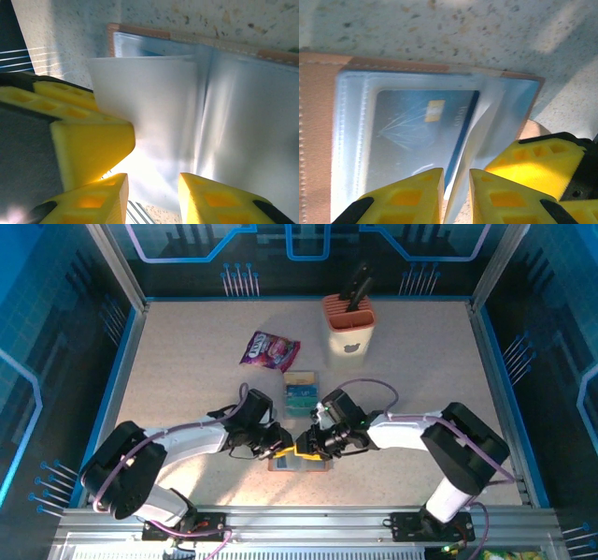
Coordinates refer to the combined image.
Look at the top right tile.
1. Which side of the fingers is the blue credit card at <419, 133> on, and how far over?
Left: 1.9 cm
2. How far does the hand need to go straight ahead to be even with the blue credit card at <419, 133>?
1.4 cm
